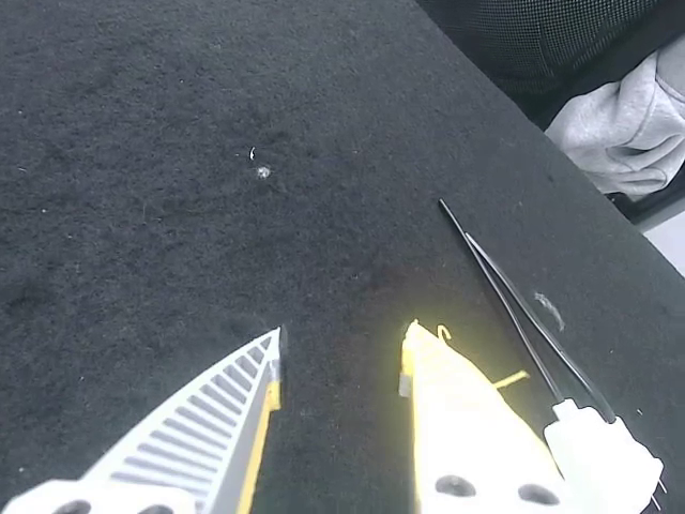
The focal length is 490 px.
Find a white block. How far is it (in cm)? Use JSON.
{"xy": [599, 462], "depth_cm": 22.6}
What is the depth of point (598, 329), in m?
0.301
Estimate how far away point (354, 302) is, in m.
0.228
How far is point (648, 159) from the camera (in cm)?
51.9
